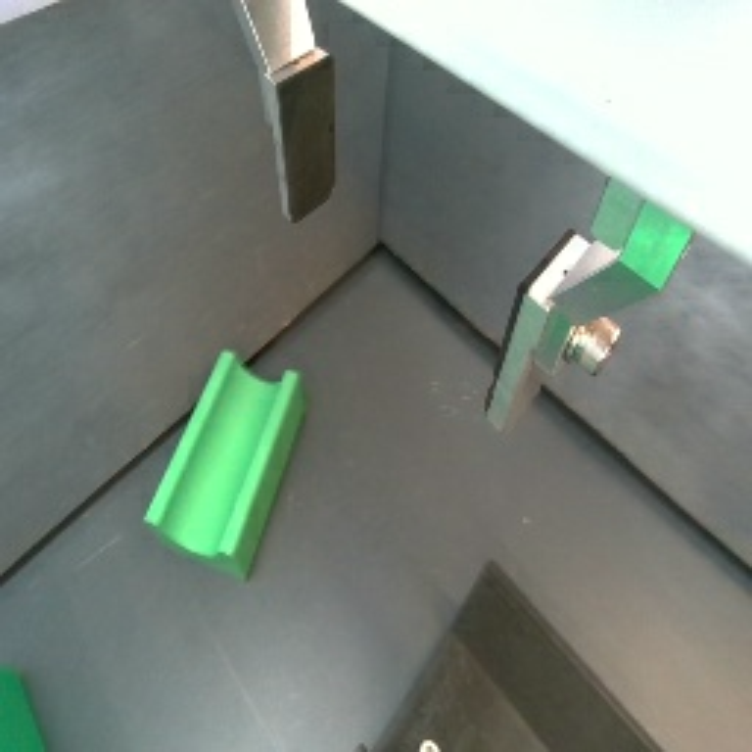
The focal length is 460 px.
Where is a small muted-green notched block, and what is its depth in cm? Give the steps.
Position in the image: (227, 459)
Endpoints: (180, 443), (279, 478)
Apparent size = sqrt((279 - 180)^2 + (478 - 443)^2) = 105 px
Physical size ≈ 6.5 cm
Distance = focal length * physical size / apparent size = 460 * 6.5 / 105 = 28.5 cm
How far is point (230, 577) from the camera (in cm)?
28.6
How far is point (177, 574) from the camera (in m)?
0.29
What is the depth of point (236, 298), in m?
0.35
